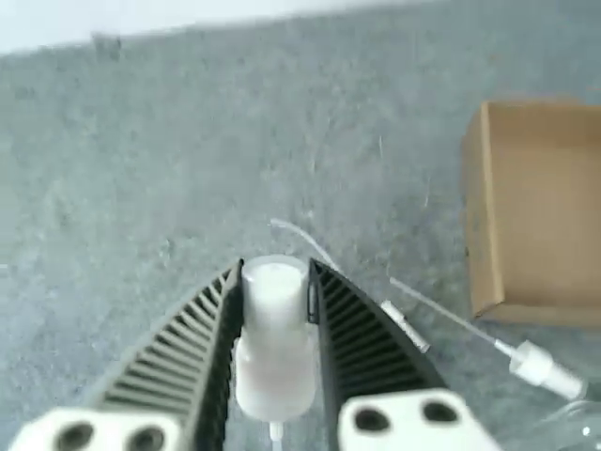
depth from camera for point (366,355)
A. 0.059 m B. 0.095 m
B
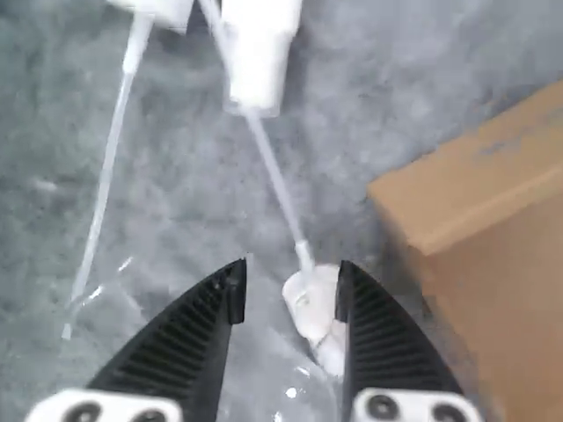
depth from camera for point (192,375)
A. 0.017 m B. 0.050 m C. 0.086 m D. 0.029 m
C
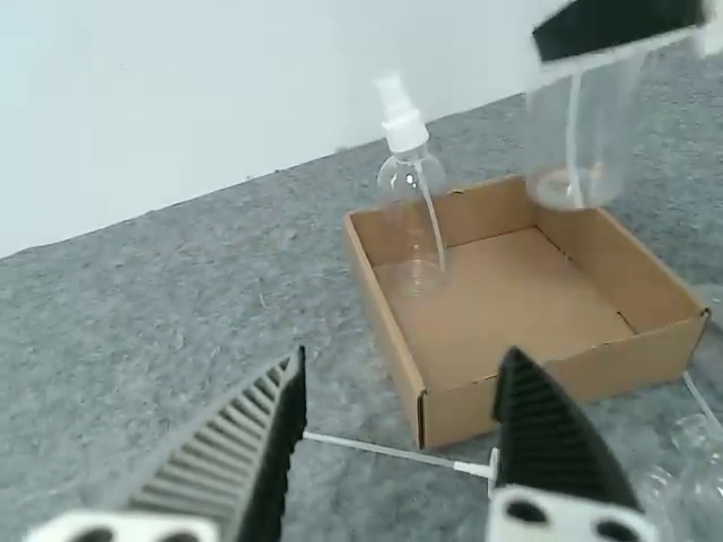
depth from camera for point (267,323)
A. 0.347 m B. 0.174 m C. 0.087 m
A
